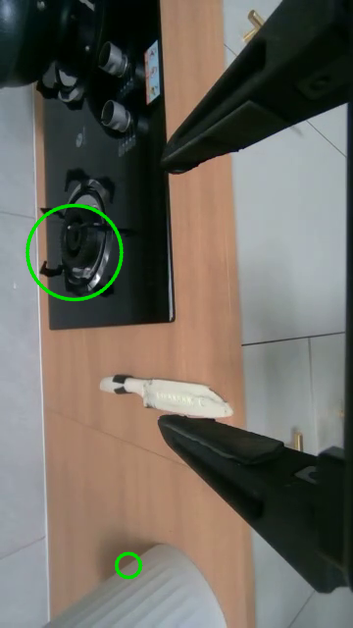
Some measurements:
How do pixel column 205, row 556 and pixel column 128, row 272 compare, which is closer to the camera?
Pixel column 205, row 556
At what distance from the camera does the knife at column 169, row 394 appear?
~39.2 cm
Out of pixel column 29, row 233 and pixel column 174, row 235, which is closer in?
Pixel column 174, row 235
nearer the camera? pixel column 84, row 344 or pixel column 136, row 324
Pixel column 136, row 324
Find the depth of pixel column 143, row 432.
~44.1 cm
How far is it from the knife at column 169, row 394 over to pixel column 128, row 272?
~18.6 cm
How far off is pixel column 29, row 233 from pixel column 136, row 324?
~49.5 cm
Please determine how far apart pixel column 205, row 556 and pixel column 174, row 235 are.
~38.6 cm
